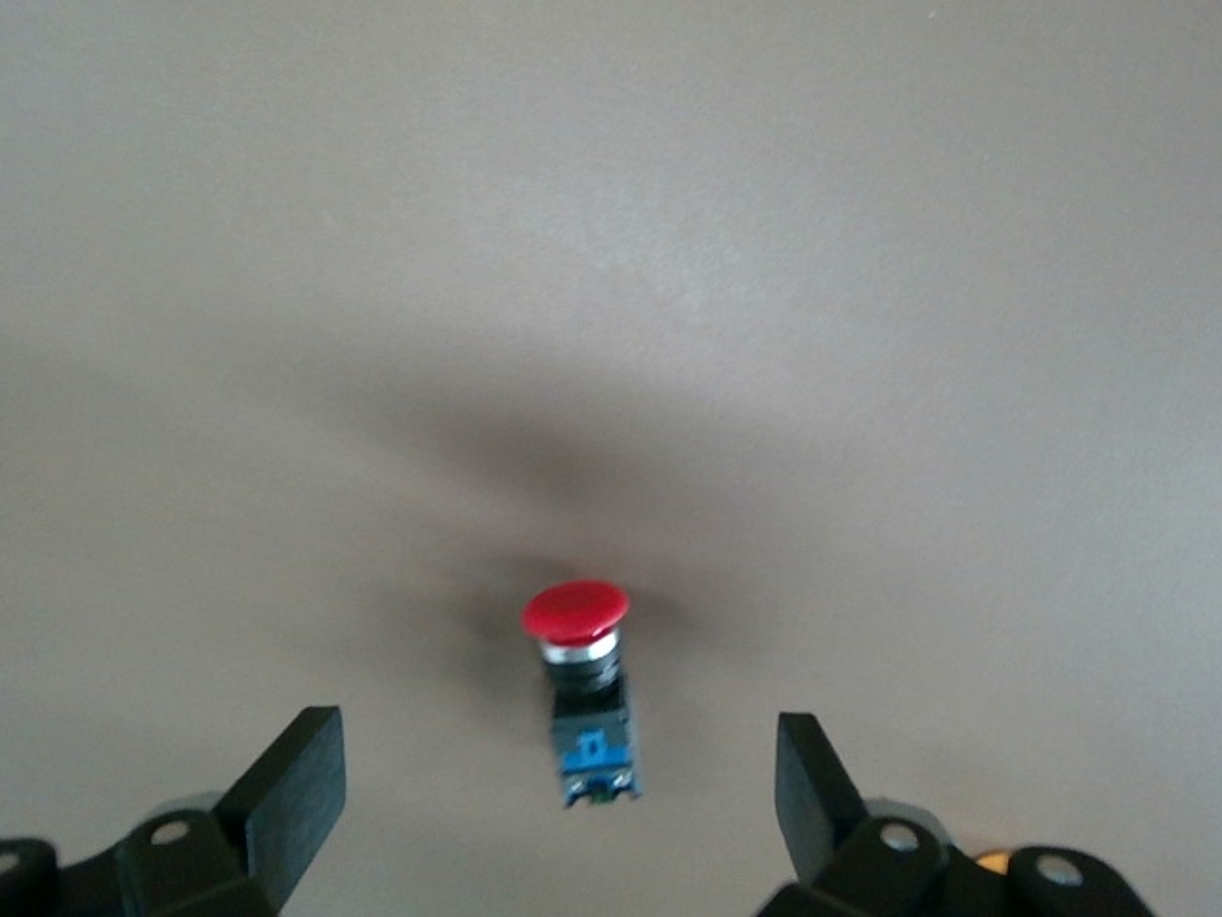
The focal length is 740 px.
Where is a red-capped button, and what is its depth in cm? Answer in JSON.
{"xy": [575, 612], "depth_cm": 26.5}
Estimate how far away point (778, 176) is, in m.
0.267
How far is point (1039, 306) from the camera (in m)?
0.276
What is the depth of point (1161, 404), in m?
0.282
